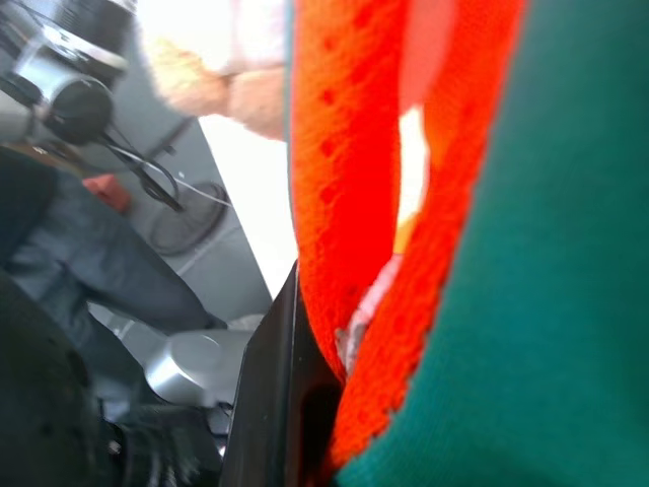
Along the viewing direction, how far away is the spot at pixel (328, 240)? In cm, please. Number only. 6.0
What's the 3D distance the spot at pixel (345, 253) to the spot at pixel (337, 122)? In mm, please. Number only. 19
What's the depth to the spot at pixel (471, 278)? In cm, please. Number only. 4.9
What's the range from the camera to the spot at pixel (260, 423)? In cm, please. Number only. 6.0
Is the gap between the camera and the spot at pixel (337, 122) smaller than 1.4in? no
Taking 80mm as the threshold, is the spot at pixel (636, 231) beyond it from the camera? no
